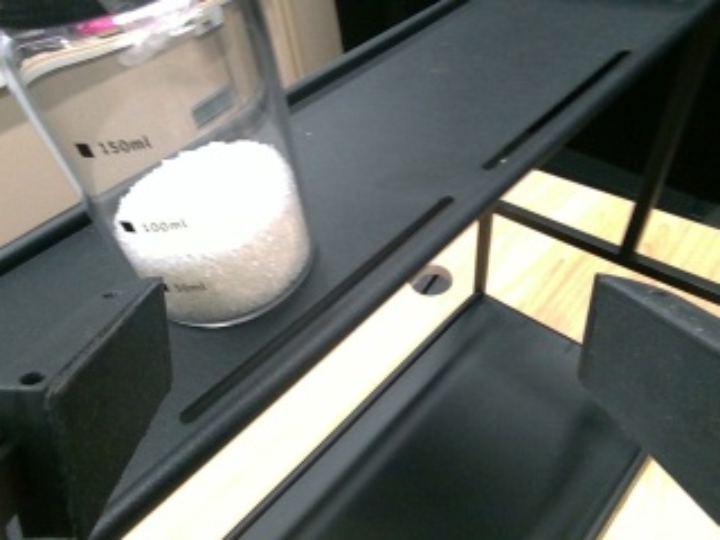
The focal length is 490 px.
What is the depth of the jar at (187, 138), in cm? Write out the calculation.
Actual size ≈ 7.4 cm
Opposite edges: (68, 172), (287, 111)
Size in pixels = sqrt((287 - 68)^2 + (172 - 111)^2) = 227 px
Depth = focal length * actual size / size in pixels = 490 * 7.4 / 227 = 16.0 cm
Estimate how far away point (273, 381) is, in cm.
15.2
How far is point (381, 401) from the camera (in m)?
0.413
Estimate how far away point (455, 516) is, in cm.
34.0
